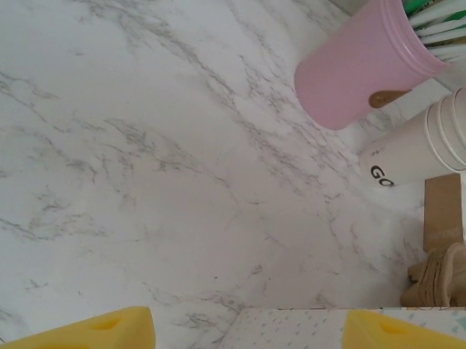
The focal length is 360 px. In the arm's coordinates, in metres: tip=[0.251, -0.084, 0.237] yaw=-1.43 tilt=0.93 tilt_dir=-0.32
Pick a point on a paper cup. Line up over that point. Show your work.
Paper cup: at (400, 158)
Where the gripper would land: (103, 322)
Error right in the picture ≈ 0.300 m
Error up in the picture ≈ 0.194 m
Picture right, in the arm's axes = (cos(yaw), sin(yaw)) = (cos(-1.43), sin(-1.43)) = (0.140, -0.990)
Picture up, in the arm's axes = (-sin(yaw), cos(yaw)) = (0.990, 0.140)
Move = error right × picture right + error up × picture up = 0.300 × (0.140, -0.990) + 0.194 × (0.990, 0.140) = (0.234, -0.270) m
Goal = tip + move = (0.251, -0.084) + (0.234, -0.270) = (0.485, -0.354) m
Length of the move = √(0.234² + (-0.270)²) = 0.357 m
Lined up before moving (within 0.02 m)? 0.357 ≥ 0.02, so no
